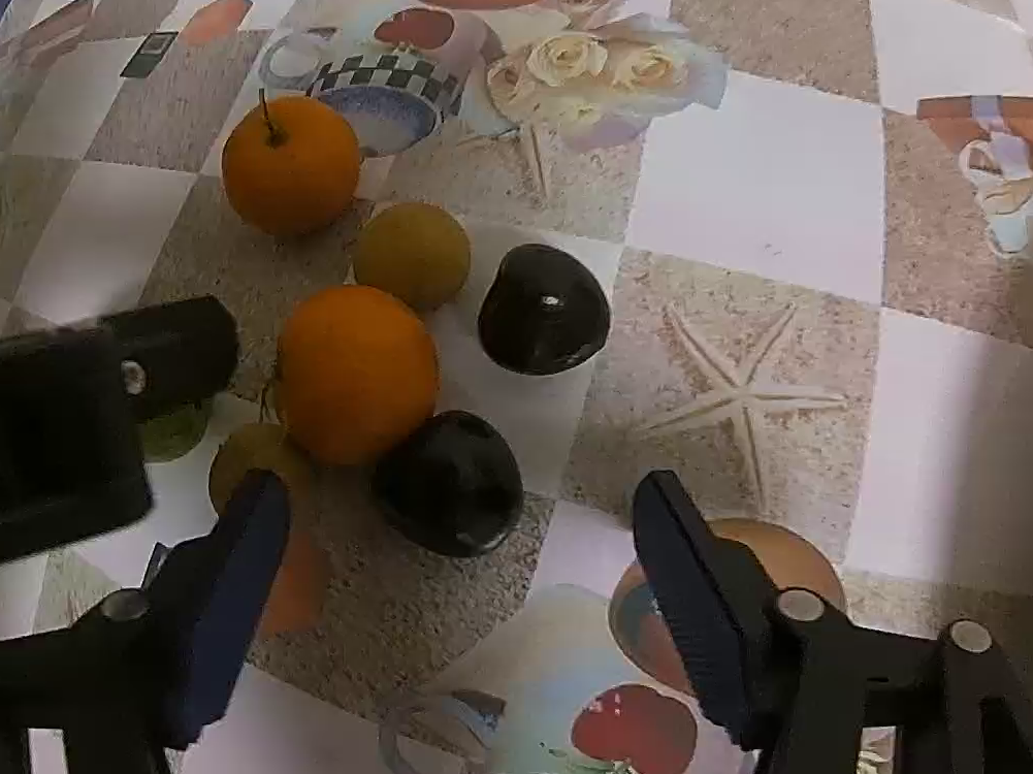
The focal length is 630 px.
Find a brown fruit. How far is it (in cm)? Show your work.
Position in the image: (415, 248)
Opposite edges: (364, 229), (466, 276)
Apparent size = √((466 − 364)² + (276 − 229)²) = 112 px
Physical size ≈ 2.6 cm
Depth = focal length × physical size / apparent size = 630 × 2.6 / 112 = 14.6 cm
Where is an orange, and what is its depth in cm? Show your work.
Position in the image: (357, 369)
Opposite edges: (357, 285), (357, 463)
Apparent size = 463 − 285 = 178 px
Physical size ≈ 3.5 cm
Depth = focal length × physical size / apparent size = 630 × 3.5 / 178 = 12.4 cm
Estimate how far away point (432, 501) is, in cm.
11.7
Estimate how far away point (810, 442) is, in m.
0.121
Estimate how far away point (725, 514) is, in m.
0.121
